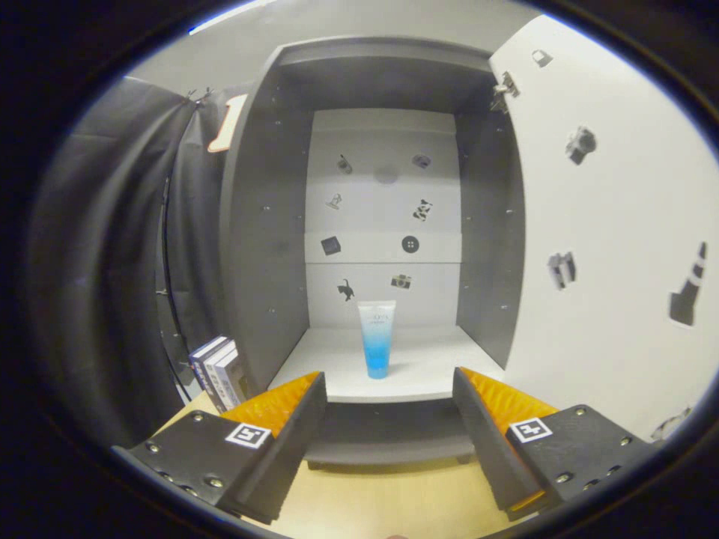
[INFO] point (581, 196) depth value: 147 mm
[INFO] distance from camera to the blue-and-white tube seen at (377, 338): 308 mm
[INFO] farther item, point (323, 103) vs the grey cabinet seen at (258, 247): Point (323, 103)
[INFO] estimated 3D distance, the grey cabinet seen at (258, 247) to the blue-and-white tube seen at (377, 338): 207 mm
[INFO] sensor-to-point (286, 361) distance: 354 mm
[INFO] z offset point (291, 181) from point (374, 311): 117 mm
